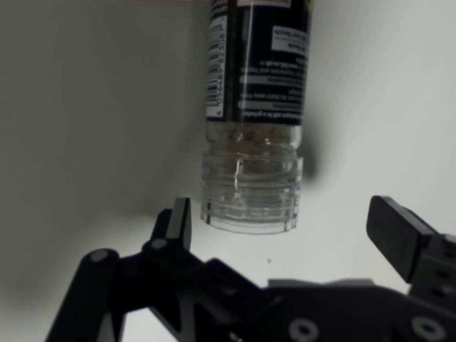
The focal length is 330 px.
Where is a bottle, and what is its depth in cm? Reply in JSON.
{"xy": [260, 27], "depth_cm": 11.5}
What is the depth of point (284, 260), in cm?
18.8
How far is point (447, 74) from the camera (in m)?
0.214
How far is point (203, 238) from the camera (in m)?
0.165
